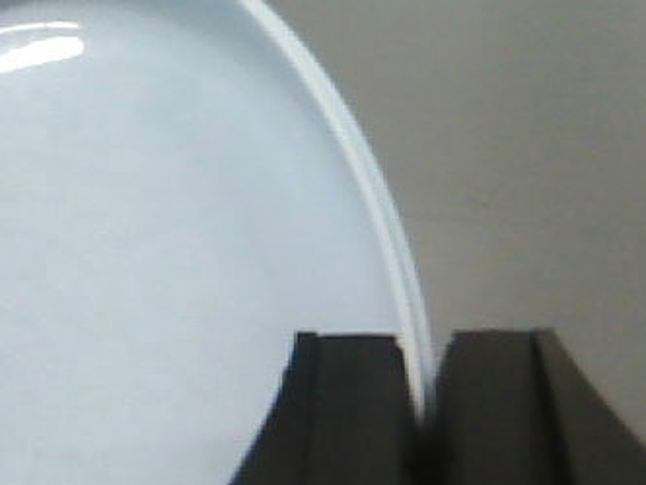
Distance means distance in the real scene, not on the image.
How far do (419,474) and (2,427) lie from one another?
9.7 cm

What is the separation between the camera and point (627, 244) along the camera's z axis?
1.410 metres

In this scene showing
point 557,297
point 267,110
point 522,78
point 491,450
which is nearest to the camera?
point 491,450

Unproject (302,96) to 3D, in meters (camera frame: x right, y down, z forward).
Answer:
(-0.003, -0.023, 0.148)

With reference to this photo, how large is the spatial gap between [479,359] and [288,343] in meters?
0.050

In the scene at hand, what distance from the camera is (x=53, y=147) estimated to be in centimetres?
17.7

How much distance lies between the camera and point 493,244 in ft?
4.734

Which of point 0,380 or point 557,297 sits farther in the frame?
point 557,297

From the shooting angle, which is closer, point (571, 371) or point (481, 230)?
point (571, 371)

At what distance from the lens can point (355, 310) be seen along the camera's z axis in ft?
0.466

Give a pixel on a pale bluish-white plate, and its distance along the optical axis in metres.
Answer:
(53, 291), 0.172 metres

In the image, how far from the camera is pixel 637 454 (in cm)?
8.9

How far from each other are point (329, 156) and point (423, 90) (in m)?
1.575

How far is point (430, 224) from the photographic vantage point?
58.39 inches

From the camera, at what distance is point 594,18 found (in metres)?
1.770

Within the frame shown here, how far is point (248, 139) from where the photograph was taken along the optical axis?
0.160 m

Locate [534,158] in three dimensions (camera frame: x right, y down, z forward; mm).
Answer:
(345, -135, 1548)
